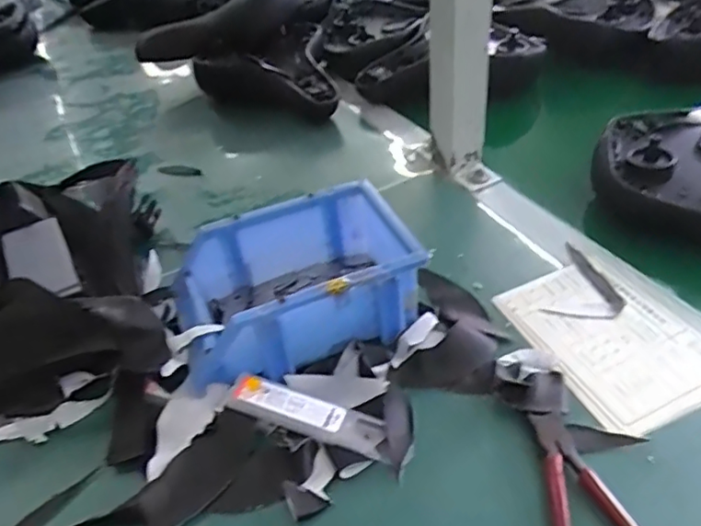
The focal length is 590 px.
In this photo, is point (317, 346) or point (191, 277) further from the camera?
point (191, 277)

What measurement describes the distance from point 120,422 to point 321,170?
0.472m

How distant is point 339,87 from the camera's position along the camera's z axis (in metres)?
0.790

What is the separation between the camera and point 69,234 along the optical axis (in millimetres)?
628

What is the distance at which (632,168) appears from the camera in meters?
0.552

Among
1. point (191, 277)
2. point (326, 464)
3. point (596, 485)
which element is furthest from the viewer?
point (191, 277)

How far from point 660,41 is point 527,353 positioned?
0.589m

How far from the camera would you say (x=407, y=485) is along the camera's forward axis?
1.191 feet

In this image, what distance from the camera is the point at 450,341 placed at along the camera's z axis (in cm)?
42.5

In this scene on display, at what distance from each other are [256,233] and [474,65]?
0.272m

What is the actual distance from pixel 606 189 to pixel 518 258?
125 mm

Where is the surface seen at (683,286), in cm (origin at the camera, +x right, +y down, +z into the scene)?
(33.0, 2.3, 58.4)

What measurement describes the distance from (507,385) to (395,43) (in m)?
0.609

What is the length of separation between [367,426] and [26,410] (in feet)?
0.827

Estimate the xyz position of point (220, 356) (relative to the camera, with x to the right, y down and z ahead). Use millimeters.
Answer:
(-88, 63, 398)

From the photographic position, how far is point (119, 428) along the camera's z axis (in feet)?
1.342

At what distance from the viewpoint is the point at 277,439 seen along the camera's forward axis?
392 millimetres

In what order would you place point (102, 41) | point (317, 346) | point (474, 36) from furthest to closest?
point (102, 41) > point (474, 36) > point (317, 346)

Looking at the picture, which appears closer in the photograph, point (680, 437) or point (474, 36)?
point (680, 437)

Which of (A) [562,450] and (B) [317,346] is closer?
(A) [562,450]

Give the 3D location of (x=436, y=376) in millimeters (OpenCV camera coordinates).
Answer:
(61, 81, 419)

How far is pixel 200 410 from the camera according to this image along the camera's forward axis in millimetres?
405

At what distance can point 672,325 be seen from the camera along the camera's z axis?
442 mm
